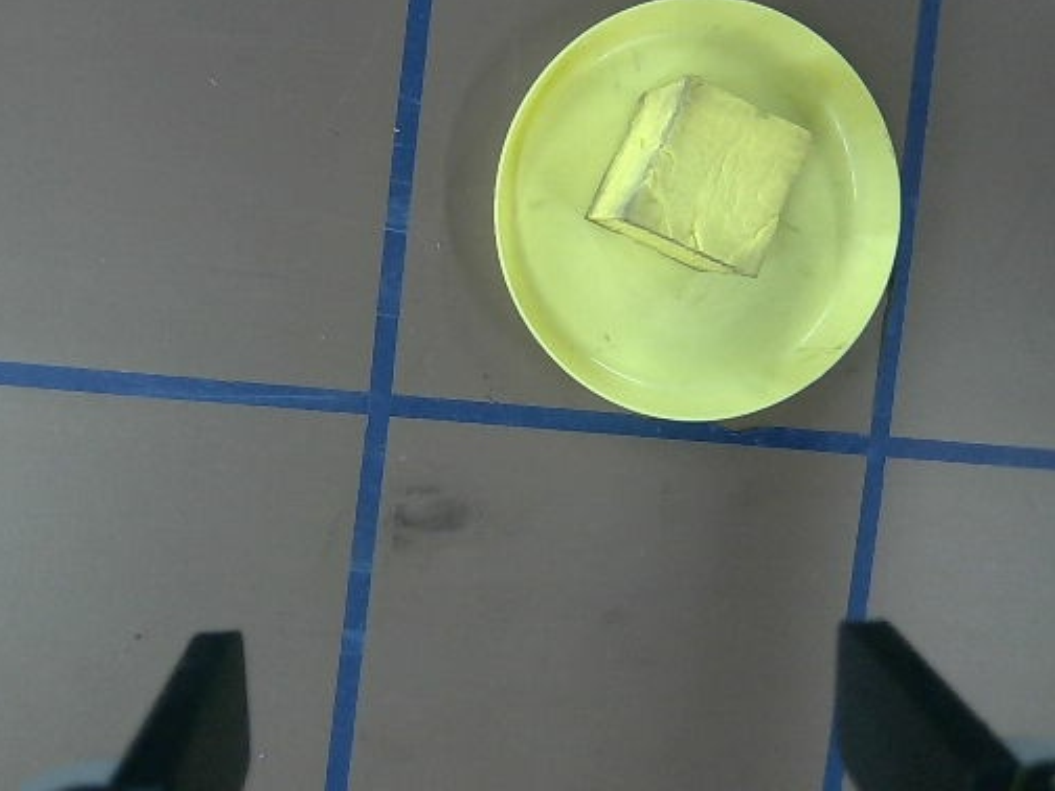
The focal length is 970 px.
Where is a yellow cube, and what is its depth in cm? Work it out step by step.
Pixel: (700, 174)
Opposite edges: (668, 253), (739, 99)
Size in the image = √((739 - 668)² + (253 - 99)²) = 170 px
True size ≈ 6.5 cm
Distance from the camera = focal length · true size / size in the image = 970 · 6.5 / 170 = 37.1 cm
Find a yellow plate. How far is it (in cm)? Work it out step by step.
Pixel: (677, 342)
Opposite edges: (495, 208), (899, 208)
Size in the image = 899 - 495 = 404 px
True size ≈ 18.4 cm
Distance from the camera = focal length · true size / size in the image = 970 · 18.4 / 404 = 44.2 cm
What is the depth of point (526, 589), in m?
0.437
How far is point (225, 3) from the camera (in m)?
0.404
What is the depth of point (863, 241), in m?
0.440
